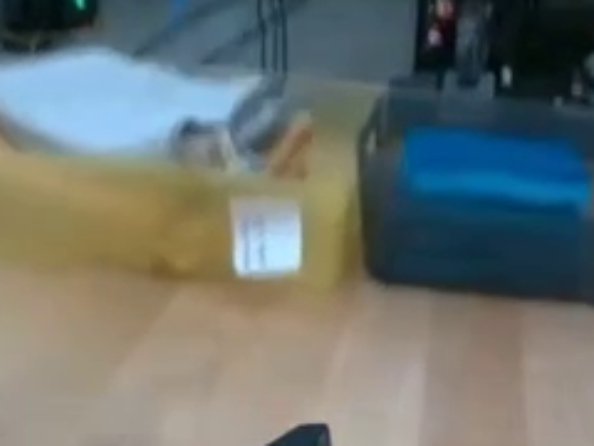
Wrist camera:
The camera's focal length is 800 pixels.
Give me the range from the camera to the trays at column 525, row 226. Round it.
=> The camera depth at the trays at column 525, row 226 is 17 inches.
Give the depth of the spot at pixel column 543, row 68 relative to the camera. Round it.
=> The spot at pixel column 543, row 68 sits 27 inches from the camera.
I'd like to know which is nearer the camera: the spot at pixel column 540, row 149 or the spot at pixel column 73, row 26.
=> Weighing the spot at pixel column 540, row 149 against the spot at pixel column 73, row 26 for camera distance, the nearer is the spot at pixel column 540, row 149.
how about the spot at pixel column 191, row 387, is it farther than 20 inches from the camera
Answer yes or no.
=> no
